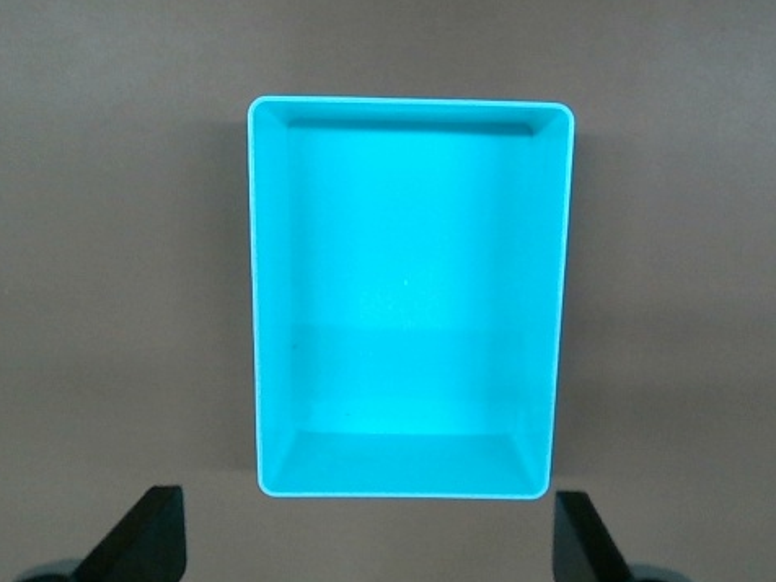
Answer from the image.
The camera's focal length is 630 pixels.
teleop check: sideways distance from claw to the bin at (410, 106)?
Answer:
right: 0.009 meters
What vertical correction in the tool frame aligns the tool tip with the bin?
Answer:
up: 0.150 meters
find the forward offset of the bin from the fingertips along the approach axis
Answer:
approximately 0.340 meters
